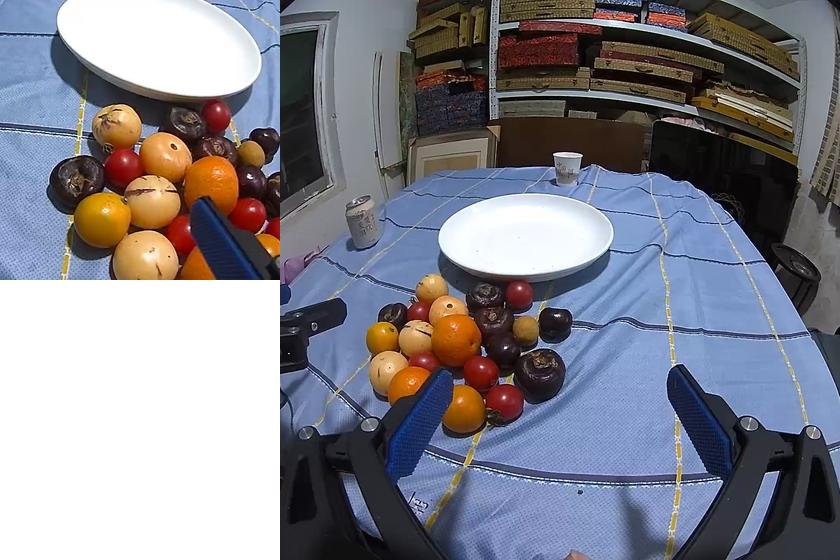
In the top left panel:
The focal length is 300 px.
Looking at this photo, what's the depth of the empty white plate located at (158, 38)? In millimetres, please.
385 millimetres

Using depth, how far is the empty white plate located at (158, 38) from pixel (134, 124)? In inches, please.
7.4 inches

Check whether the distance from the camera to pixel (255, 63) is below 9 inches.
No

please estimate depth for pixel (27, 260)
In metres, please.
0.184 metres

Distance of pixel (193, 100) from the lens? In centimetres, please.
28.1 centimetres

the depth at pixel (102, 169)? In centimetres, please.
22.4 centimetres

